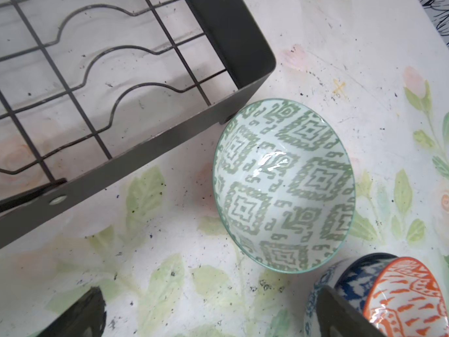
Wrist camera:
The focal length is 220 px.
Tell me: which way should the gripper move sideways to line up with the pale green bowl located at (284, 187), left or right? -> right
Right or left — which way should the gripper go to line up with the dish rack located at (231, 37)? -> right
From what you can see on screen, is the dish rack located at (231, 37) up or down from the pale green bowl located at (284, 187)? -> up
